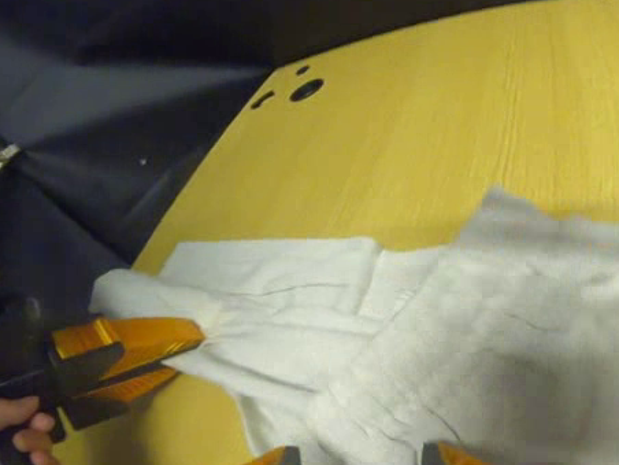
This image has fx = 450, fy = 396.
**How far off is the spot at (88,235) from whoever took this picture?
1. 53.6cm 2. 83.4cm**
2

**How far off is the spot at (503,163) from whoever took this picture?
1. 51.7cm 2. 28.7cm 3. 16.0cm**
2

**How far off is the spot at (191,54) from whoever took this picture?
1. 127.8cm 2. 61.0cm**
2

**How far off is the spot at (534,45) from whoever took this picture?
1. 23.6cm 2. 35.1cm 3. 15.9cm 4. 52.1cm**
2

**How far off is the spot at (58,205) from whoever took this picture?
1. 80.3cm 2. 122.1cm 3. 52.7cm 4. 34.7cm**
1

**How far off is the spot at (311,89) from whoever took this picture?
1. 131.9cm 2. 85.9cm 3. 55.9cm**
3

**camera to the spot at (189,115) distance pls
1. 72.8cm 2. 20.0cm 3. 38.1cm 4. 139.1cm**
1

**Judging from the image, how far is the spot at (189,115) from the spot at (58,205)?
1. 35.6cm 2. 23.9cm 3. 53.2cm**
1

